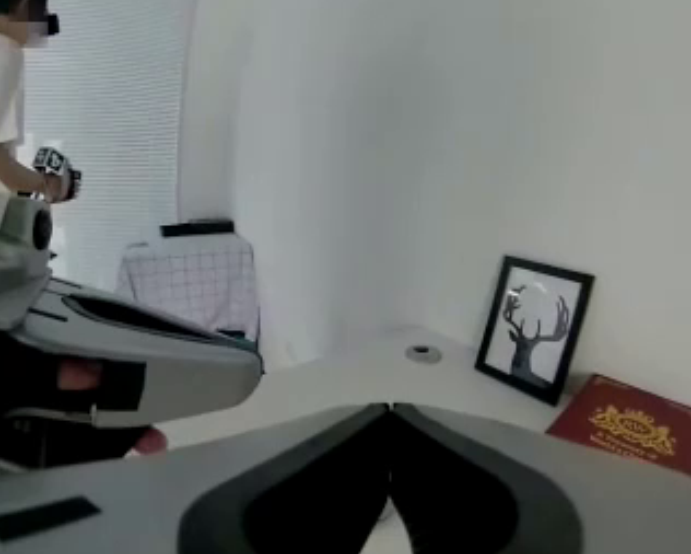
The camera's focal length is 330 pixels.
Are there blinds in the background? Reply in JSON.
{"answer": true}
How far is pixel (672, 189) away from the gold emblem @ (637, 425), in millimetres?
301 mm.
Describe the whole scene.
A gripper's grey and black jaws reach over a white desk against a pale wall. A black-framed deer picture leans on the wall beside a dark red item with a gold crest. On the left are another gripper-like device, part of a person, window blinds and a checked cloth.
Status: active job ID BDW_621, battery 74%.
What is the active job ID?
BDW_621
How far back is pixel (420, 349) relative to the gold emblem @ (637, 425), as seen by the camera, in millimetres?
322 mm.
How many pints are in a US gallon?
8 pints
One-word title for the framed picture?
Antlers
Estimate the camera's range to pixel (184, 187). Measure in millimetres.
1902 mm.
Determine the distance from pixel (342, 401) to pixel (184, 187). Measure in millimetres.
1875 mm.
